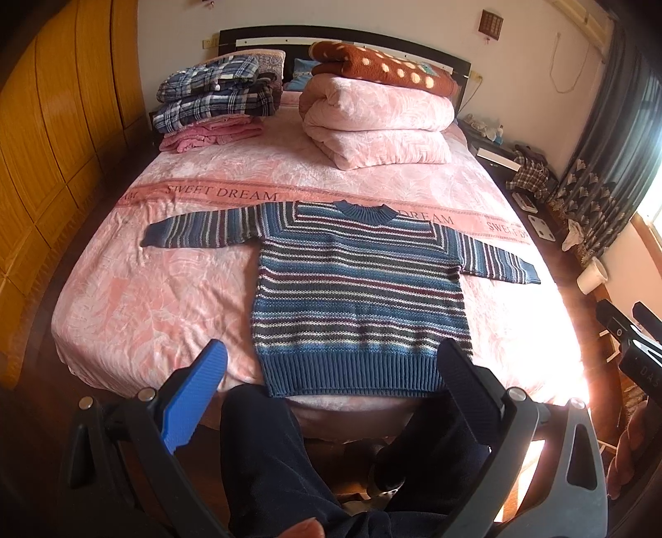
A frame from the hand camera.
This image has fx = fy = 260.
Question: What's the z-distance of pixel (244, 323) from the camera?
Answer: Around 49.1 cm.

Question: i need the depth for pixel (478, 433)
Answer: Around 7.0 cm.

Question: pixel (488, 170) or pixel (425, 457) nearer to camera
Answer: Pixel (425, 457).

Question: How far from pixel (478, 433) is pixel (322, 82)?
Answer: Around 98.4 cm.

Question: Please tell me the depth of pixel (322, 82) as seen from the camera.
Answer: Around 72.0 cm.

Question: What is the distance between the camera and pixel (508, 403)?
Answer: Around 6.4 cm.

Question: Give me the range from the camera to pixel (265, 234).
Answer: Around 62.1 cm.

